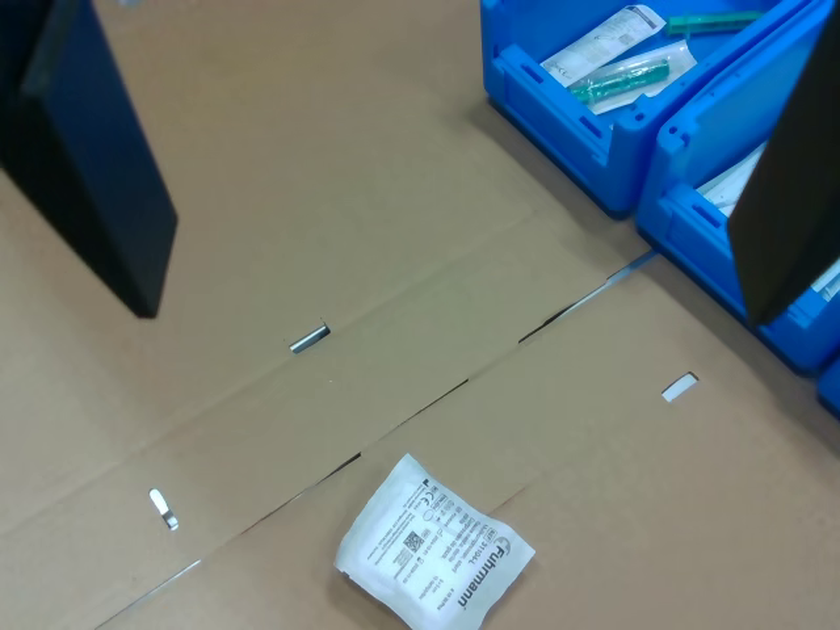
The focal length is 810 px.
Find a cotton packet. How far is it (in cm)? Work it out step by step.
Location: (435, 544)
Endpoints: (366, 505), (495, 604)
Size in the image = sqrt((495 - 366)**2 + (604 - 505)**2) = 163 px
Physical size ~ 8.1 cm
Depth = focal length * physical size / size in the image = 810 * 8.1 / 163 = 40.3 cm
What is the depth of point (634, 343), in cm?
51.8
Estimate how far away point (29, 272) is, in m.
0.524
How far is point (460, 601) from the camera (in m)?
0.402
